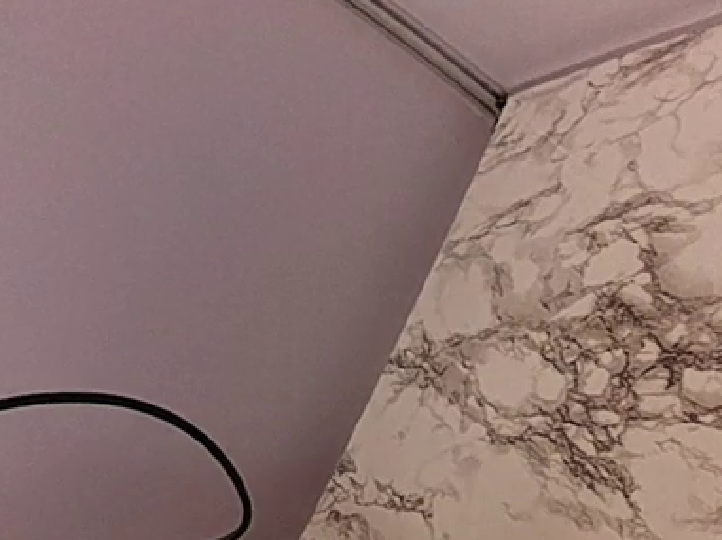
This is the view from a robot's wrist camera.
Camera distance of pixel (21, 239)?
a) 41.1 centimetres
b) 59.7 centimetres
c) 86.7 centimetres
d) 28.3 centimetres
b
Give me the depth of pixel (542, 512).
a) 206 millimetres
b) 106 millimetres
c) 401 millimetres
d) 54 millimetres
c
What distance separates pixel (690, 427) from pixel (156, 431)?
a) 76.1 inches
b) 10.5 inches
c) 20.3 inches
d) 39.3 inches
c
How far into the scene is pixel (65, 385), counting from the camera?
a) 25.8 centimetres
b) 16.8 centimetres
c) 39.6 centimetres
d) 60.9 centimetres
d
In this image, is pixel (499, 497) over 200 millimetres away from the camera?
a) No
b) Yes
b
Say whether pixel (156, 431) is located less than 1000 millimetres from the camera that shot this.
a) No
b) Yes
b
